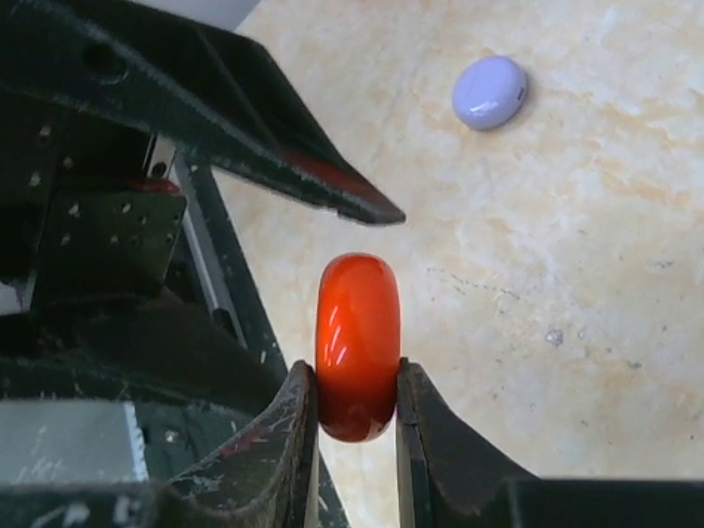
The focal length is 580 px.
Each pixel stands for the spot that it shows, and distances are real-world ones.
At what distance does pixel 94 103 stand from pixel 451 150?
0.295 m

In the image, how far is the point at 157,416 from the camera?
18.81 inches

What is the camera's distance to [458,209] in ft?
1.236

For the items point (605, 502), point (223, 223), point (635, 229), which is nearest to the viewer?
point (605, 502)

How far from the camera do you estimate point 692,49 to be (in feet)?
1.042

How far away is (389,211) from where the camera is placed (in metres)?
0.157

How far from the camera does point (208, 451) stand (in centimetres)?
43.2

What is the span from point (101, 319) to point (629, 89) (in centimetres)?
30.5

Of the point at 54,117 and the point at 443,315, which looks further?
the point at 443,315

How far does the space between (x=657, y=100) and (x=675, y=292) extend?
0.115m

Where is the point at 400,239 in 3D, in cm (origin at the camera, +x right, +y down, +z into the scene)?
(3.4, -1.6, 39.7)

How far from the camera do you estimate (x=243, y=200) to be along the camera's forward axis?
1.733ft

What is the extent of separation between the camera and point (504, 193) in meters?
0.360

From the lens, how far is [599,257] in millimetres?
306

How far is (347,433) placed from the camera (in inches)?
3.77

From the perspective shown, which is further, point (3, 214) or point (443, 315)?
point (443, 315)

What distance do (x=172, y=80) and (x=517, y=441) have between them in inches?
9.63

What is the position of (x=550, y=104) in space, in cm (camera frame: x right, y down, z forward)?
(12.5, -10.0, 36.3)

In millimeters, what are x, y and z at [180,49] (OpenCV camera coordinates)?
(-44, -55, 155)

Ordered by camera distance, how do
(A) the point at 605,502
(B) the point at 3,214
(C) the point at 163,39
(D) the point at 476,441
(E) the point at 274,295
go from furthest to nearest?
(E) the point at 274,295, (B) the point at 3,214, (C) the point at 163,39, (D) the point at 476,441, (A) the point at 605,502

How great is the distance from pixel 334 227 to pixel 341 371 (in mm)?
319

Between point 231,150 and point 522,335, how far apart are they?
224 mm

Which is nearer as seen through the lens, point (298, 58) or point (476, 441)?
point (476, 441)
